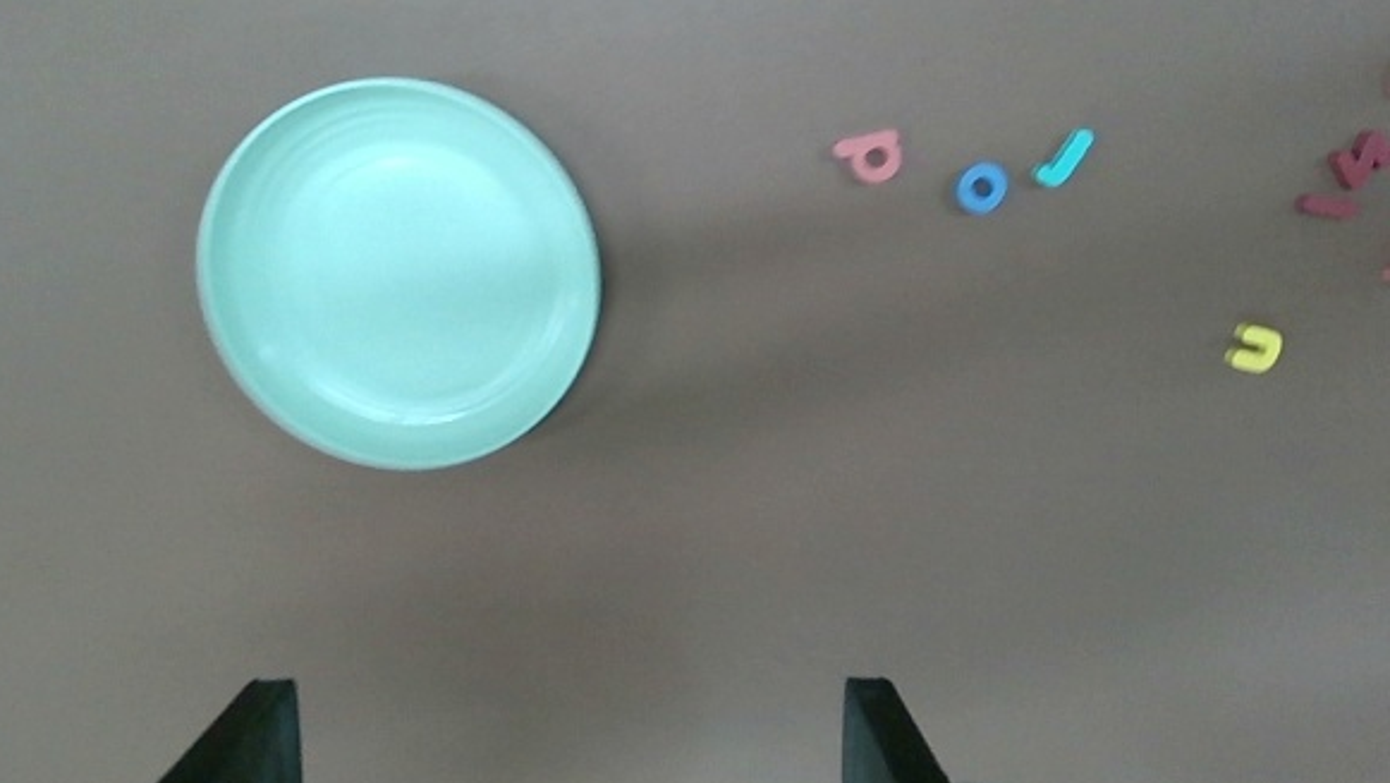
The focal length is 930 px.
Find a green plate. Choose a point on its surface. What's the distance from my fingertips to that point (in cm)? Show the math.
Where the fingertips would meet: at (573, 701), depth ≈ 16.4 cm
Green plate: at (398, 245), depth ≈ 47.6 cm
Ahead = object depth - fingertip depth = 47.6 - 16.4 = 31.2 cm
Right of the fingertips ≈ -11.0 cm
Down from the fingertips ≈ -11.6 cm
Distance = √(ahead² + right² + down²) = √(31.2² + (-11.0)² + (-11.6)²) = 35.1 cm
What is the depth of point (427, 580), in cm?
53.5
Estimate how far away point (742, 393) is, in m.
0.507
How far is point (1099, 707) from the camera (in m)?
0.568
